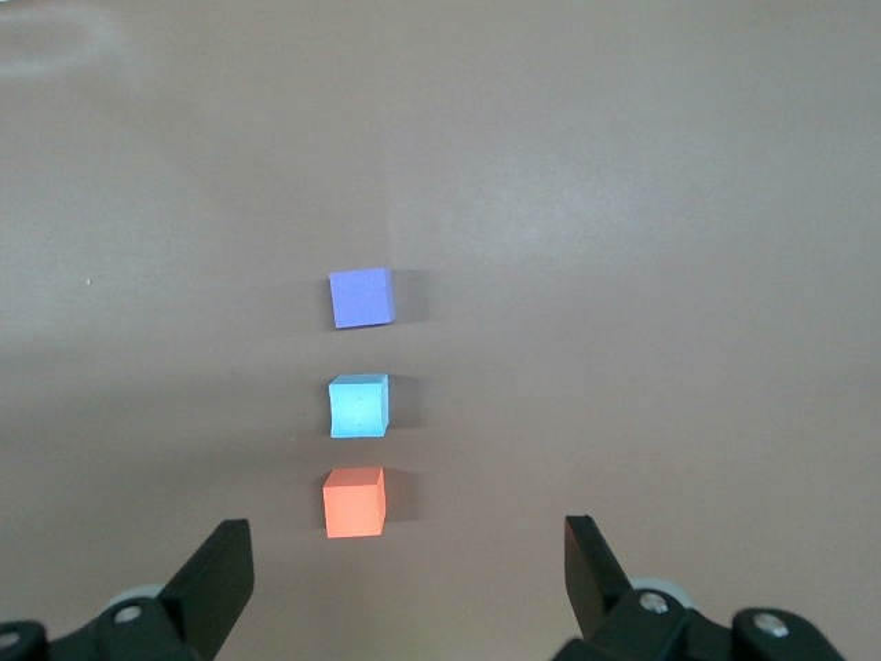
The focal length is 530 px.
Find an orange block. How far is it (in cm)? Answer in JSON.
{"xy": [354, 501], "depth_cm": 60.6}
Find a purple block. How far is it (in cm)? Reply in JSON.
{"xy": [359, 296], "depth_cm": 57.6}
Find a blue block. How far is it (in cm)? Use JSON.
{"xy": [359, 405], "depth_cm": 59.3}
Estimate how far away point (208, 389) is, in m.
0.65
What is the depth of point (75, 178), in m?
0.63
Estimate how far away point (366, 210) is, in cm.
62.6
